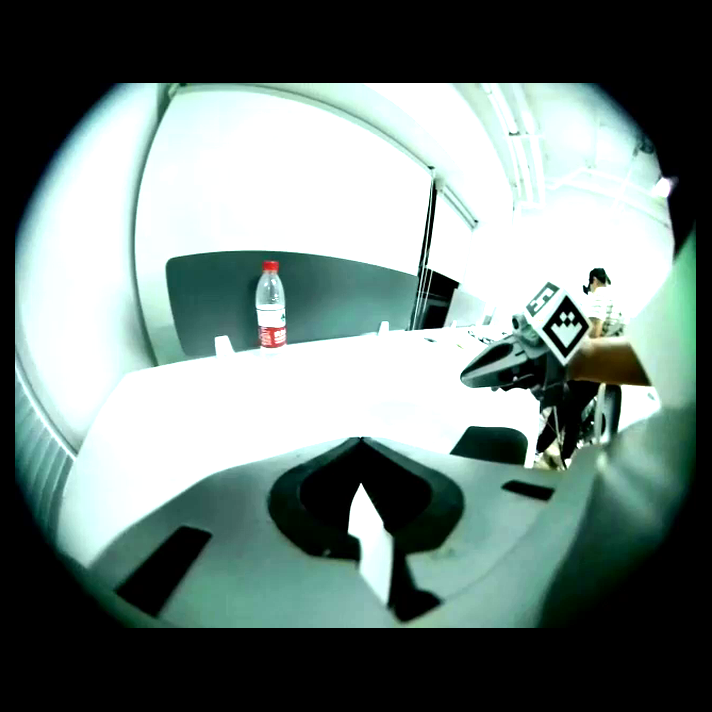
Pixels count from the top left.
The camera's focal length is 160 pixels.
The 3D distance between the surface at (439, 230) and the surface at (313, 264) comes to 1086 mm.
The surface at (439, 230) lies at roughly 893 mm from the camera.
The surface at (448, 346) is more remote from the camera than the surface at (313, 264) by 262 mm.
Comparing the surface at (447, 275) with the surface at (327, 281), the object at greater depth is the surface at (447, 275).
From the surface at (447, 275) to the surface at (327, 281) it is 1222 mm.
